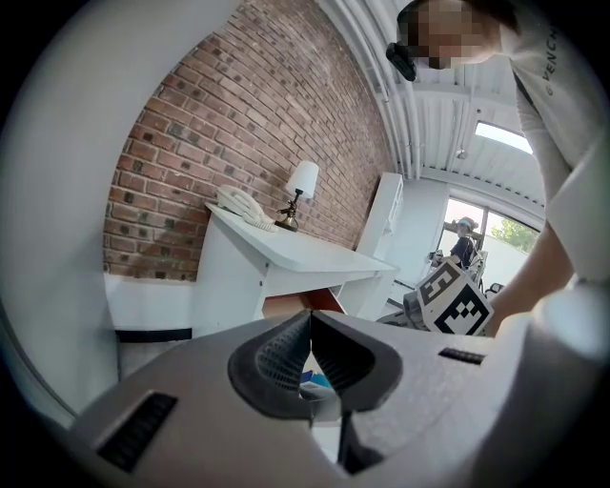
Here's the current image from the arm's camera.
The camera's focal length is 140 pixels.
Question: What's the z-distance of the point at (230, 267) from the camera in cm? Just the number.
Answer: 30.0

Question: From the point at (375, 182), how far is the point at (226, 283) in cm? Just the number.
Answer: 206.4

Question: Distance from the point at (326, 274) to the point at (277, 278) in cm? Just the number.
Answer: 14.5

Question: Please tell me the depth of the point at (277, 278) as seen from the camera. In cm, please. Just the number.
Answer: 22.9

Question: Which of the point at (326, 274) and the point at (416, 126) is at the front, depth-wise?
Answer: point at (326, 274)

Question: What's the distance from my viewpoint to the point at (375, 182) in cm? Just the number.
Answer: 178.5

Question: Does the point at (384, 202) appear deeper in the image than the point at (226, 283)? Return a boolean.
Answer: True

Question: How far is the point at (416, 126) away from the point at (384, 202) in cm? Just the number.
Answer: 110.9

